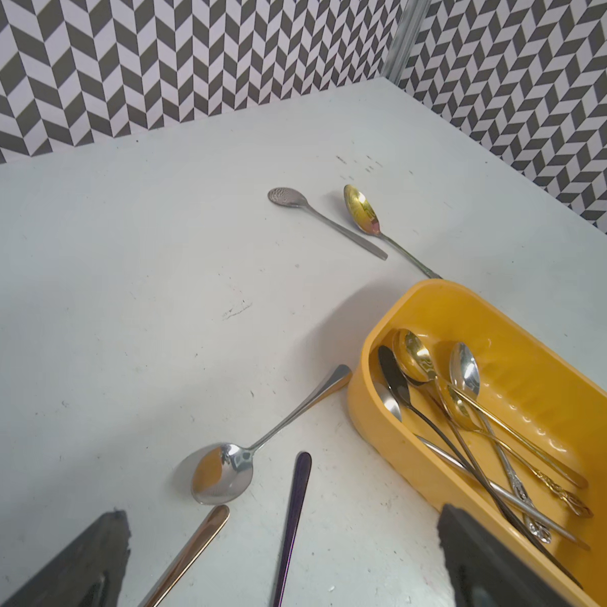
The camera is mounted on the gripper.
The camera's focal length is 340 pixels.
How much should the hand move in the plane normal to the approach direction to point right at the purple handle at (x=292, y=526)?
right: 1.7 centimeters and down: 14.3 centimeters
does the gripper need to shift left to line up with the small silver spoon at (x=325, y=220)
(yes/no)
no
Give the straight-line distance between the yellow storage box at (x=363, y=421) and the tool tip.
18.9 centimeters
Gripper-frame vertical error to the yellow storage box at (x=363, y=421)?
down: 9.5 centimeters
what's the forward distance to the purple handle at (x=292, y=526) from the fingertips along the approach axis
9.6 centimeters
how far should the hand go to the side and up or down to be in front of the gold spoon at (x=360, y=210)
right: 11.9 centimeters and up: 1.6 centimeters
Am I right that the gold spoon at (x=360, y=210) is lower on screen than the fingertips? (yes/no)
no
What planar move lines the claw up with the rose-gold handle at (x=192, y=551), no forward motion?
left: 5.1 centimeters and down: 14.1 centimeters
